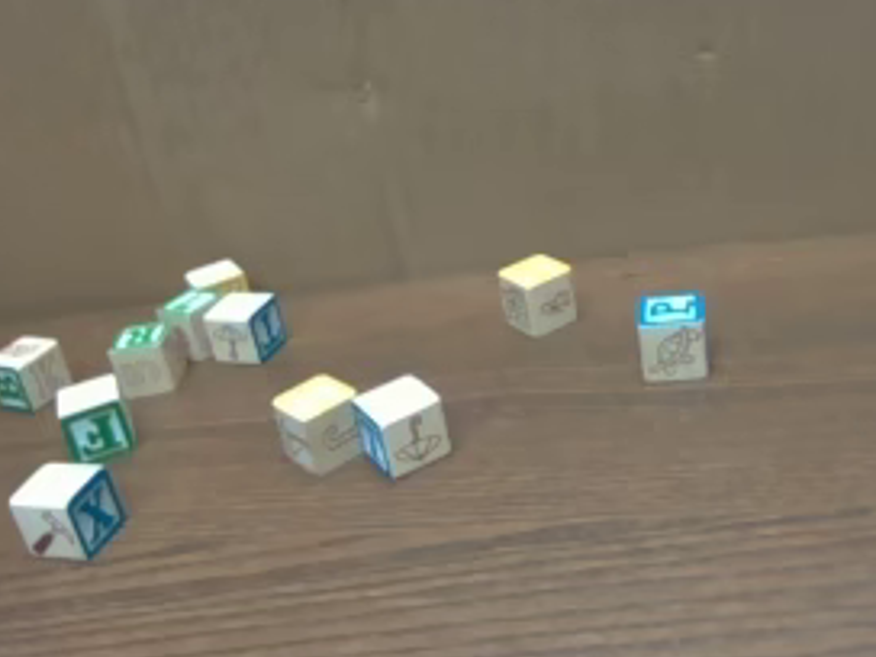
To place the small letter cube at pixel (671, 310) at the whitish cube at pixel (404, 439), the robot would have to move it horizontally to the left in the image.
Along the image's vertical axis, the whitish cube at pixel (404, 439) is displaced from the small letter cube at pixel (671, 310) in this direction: down.
